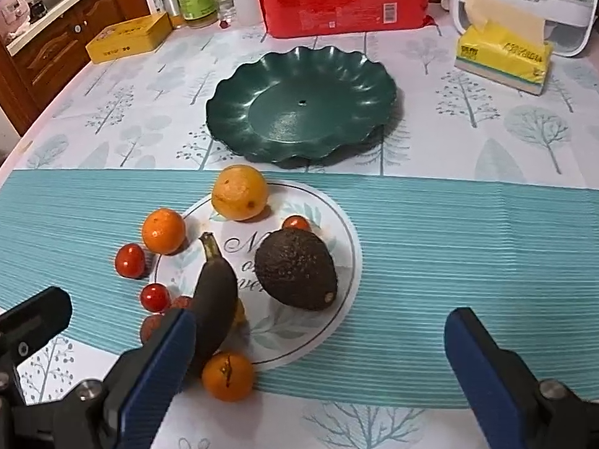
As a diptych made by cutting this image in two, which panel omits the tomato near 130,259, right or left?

Right

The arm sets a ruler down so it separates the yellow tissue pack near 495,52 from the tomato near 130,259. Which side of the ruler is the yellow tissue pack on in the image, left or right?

Right

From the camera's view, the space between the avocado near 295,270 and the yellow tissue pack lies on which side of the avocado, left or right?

Right

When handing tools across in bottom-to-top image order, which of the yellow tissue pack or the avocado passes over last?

The yellow tissue pack

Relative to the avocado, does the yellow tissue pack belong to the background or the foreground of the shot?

The background

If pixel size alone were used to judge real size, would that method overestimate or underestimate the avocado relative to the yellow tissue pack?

Overestimate

